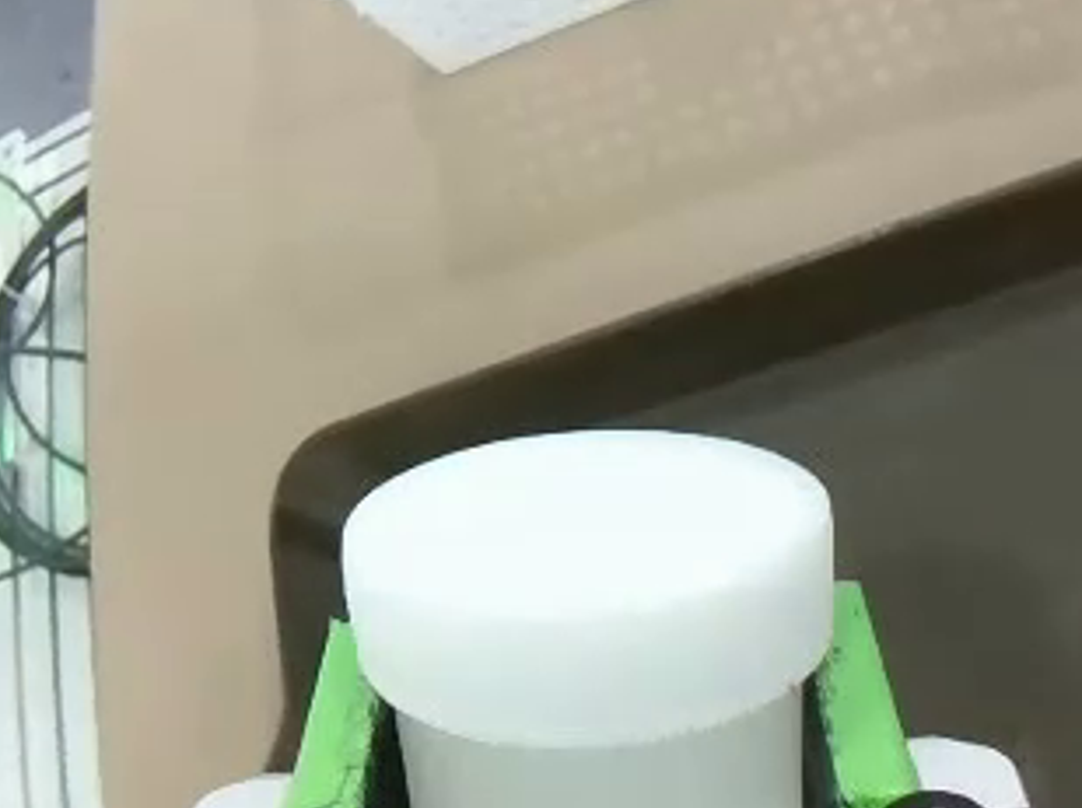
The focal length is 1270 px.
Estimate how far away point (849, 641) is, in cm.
13.5
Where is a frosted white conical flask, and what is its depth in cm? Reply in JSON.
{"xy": [593, 610], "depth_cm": 11.0}
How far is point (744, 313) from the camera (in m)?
0.361
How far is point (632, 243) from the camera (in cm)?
40.9
